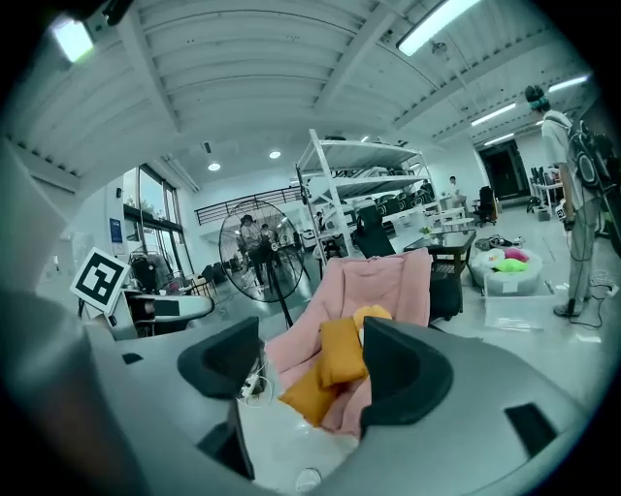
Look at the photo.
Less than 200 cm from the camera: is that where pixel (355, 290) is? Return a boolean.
true
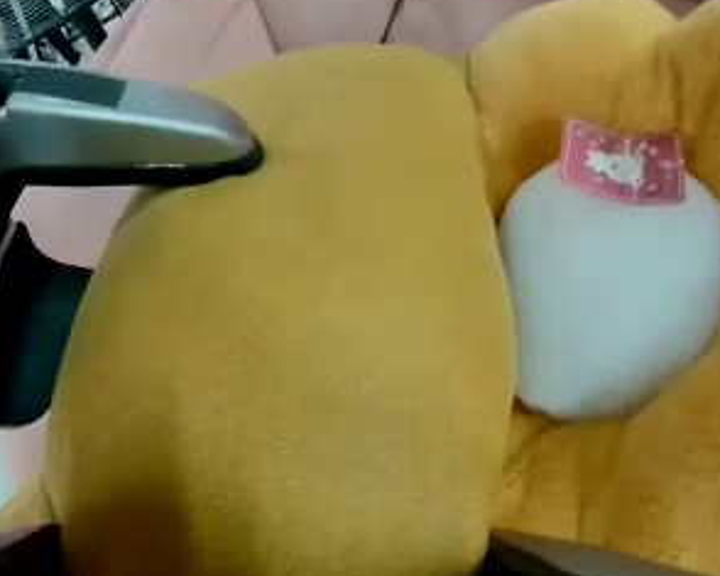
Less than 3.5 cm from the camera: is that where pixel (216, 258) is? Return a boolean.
false
